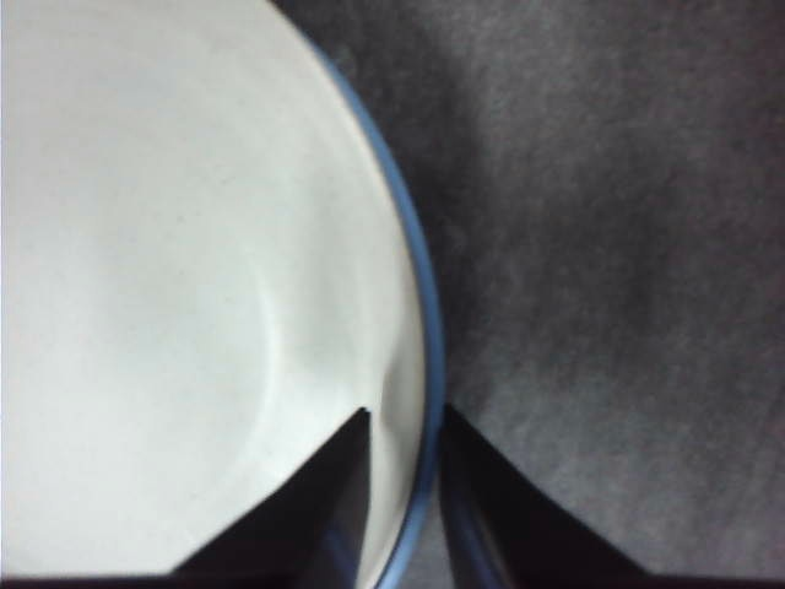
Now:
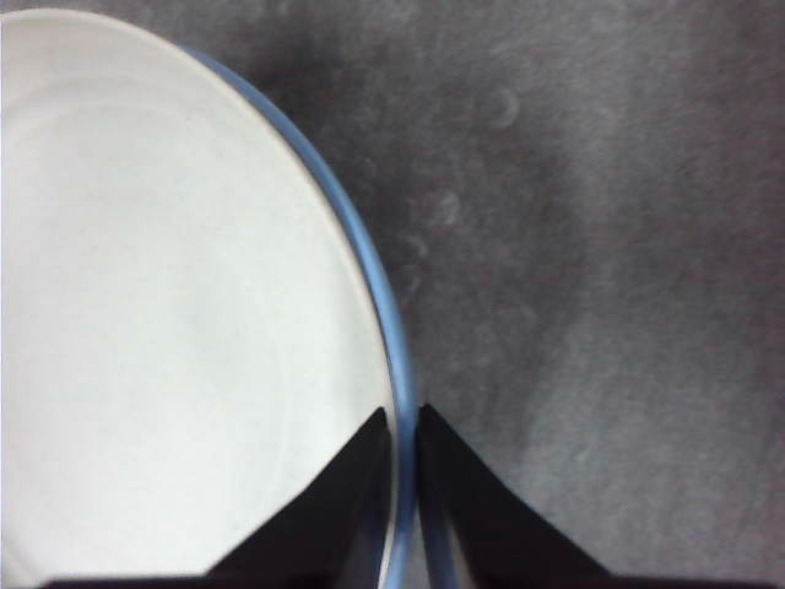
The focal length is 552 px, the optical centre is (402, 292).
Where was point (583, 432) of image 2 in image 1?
[526, 396]
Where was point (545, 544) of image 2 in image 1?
on the gripper
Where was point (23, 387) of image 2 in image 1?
out of view
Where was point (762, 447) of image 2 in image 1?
[767, 412]
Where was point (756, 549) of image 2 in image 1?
[749, 543]
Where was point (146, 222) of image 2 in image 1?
out of view
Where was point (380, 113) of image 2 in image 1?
out of view
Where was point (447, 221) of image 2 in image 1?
hidden
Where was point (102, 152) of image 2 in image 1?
out of view
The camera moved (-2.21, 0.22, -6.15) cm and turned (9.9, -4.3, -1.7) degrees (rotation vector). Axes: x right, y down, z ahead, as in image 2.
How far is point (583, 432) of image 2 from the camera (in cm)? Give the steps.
In image 1: (526, 396)
Lens distortion: small
Without the rotation = (526, 396) rotated by (-9.9, 4.3, 1.7) degrees = (573, 507)
Parallax in y = 507 - 432 = 75 px
Pixels from centre = 507 - 292 = 215 px
Depth = (focal length * move down - pixels from centre * move ahead) / parallax = (552 * 0.22 - 215 * (-6.15)) / 75 = (121.44 - (-1322.25)) / 75 = 1443.69 / 75 = 19.2 cm
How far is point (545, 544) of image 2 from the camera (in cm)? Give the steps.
In image 1: it moves with the camera, so can't triangulate
Depth: about 7.2 cm
